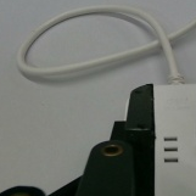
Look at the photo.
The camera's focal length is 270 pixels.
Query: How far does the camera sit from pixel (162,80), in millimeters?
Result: 210 mm
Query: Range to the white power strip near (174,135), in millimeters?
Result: 150 mm
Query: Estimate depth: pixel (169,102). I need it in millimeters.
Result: 163 mm
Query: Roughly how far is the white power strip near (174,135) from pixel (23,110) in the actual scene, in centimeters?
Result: 12.9 cm
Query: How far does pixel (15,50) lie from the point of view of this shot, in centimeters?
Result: 27.3 cm
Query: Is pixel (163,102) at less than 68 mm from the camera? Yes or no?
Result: no
